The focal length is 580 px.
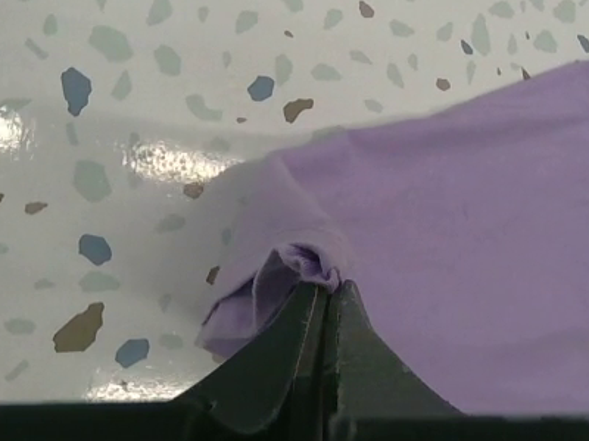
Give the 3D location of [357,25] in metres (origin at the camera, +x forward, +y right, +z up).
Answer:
(0.324, 0.036, 0.112)

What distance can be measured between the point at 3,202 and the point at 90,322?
0.213 feet

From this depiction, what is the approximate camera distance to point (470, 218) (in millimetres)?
340

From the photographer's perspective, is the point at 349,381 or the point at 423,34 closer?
the point at 349,381

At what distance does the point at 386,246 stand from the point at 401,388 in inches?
9.66

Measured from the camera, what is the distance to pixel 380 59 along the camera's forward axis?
32.9 centimetres

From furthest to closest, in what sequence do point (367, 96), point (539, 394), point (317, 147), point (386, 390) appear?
1. point (539, 394)
2. point (367, 96)
3. point (317, 147)
4. point (386, 390)

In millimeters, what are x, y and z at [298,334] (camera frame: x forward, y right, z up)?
(103, 1, -20)

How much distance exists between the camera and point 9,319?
26.4 centimetres

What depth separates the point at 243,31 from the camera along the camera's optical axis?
30.1cm

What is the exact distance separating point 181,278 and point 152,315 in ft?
0.071

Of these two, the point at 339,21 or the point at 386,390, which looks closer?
the point at 386,390

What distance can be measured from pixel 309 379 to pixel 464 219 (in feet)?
0.897

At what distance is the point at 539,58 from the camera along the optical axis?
37.2 cm

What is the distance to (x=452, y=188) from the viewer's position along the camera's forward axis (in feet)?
1.102

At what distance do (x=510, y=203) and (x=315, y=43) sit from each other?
0.156m

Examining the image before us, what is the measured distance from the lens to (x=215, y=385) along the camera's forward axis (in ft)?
0.272

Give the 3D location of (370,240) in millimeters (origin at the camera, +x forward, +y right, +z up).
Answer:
(317, 42, -11)

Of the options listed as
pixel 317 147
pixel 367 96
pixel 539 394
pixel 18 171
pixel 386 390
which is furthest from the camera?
pixel 539 394

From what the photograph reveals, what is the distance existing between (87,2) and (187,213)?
109mm

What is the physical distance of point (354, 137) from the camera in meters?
0.314

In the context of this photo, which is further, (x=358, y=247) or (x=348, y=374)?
(x=358, y=247)

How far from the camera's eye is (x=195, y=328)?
290mm
